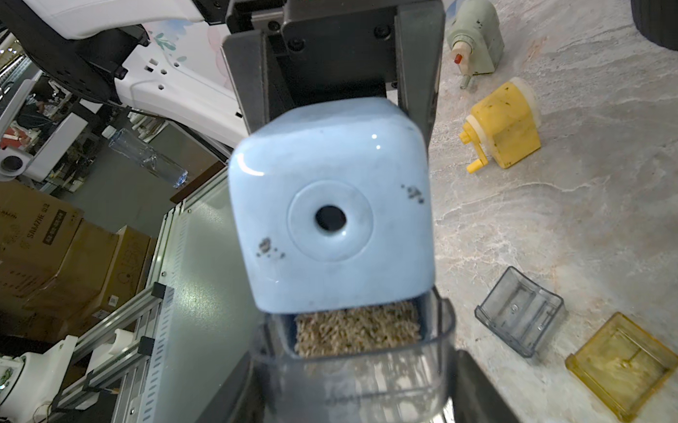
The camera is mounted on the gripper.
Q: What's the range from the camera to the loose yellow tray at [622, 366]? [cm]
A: 25.4
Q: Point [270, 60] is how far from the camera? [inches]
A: 5.6
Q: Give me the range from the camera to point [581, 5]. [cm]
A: 41.9
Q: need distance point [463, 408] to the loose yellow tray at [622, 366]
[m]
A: 0.267
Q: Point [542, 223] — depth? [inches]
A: 13.2
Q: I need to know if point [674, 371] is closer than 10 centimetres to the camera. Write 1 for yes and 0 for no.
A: 0
